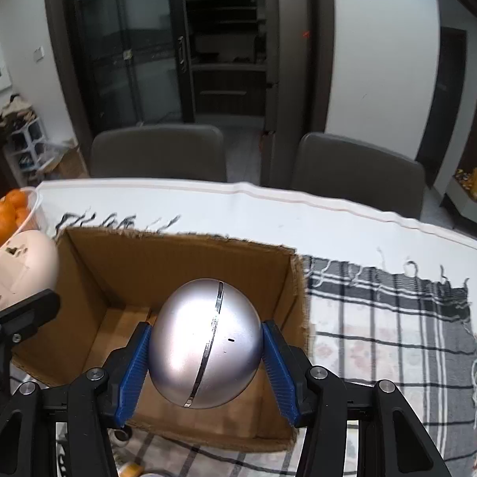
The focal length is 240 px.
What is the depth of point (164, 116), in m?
1.27
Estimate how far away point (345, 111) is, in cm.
88.2
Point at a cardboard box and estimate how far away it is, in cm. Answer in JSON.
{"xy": [117, 278], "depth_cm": 26.8}
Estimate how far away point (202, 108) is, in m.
2.74
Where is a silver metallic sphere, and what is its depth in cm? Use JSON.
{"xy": [207, 338], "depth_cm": 9.3}
